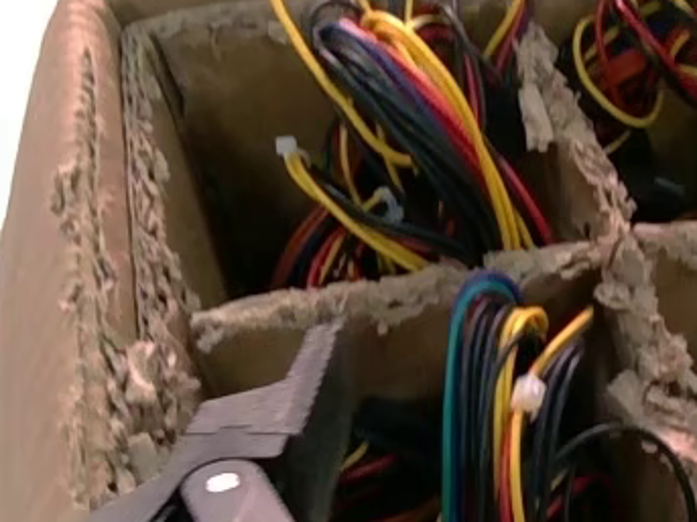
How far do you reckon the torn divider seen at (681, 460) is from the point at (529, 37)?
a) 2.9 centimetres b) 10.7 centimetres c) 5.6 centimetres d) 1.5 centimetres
b
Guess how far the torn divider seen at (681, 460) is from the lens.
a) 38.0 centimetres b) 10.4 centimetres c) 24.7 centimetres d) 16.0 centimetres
d
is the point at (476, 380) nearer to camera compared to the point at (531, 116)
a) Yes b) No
a
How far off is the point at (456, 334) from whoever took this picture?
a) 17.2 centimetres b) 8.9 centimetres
a
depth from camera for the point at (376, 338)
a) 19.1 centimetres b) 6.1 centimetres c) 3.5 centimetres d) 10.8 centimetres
a
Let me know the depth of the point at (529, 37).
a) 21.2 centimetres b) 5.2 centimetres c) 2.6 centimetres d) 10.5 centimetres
a
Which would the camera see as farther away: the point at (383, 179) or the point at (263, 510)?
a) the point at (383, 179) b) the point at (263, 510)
a
